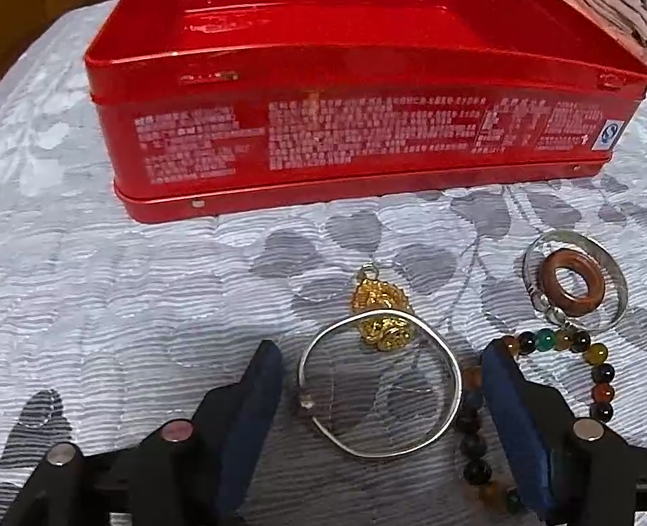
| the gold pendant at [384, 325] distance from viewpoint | 133 mm |
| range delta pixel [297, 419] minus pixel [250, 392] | 28 mm |
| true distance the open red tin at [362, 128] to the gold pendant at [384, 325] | 67 mm |
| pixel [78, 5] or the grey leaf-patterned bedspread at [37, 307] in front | The grey leaf-patterned bedspread at [37, 307] |
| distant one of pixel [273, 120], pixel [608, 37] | Pixel [608, 37] |
